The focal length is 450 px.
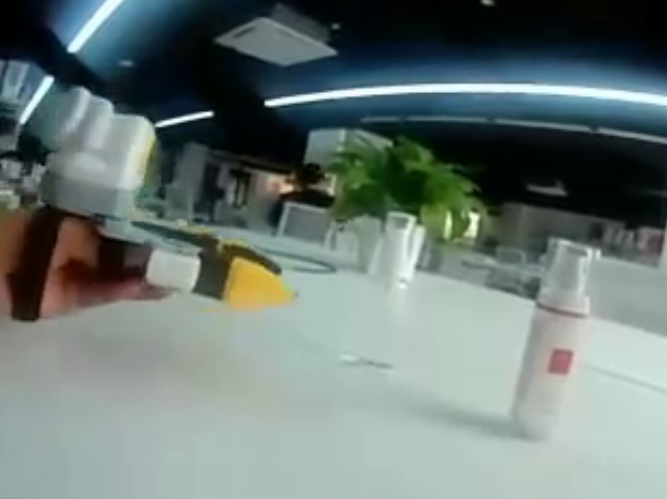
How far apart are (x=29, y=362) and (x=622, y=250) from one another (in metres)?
5.132

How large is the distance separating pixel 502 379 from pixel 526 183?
479.9 cm

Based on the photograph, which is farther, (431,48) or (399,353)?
(431,48)

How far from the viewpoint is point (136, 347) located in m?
0.314

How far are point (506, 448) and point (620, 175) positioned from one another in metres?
5.087

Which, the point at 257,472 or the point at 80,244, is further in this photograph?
the point at 80,244

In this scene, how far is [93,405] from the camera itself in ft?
0.693

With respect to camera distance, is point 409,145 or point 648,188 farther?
point 648,188

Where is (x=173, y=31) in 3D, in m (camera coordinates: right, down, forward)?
(-1.615, -2.113, 3.889)

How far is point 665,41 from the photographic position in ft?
7.477

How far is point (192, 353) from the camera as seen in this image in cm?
32.3

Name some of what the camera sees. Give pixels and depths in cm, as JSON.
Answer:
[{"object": "white cup", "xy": [399, 241], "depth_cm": 98.6}, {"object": "white table", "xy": [145, 485], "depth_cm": 15.4}, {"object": "green plant", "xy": [407, 175], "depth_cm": 94.6}, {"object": "pump bottle", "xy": [547, 345], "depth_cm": 24.3}]

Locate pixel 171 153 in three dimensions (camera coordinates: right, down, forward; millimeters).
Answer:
(-1973, -1170, 5203)

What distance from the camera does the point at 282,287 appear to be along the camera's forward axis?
0.302 meters

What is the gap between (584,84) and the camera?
3190mm

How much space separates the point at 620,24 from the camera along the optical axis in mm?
2353

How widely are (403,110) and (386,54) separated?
102.7 cm

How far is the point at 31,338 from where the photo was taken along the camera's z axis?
285 mm
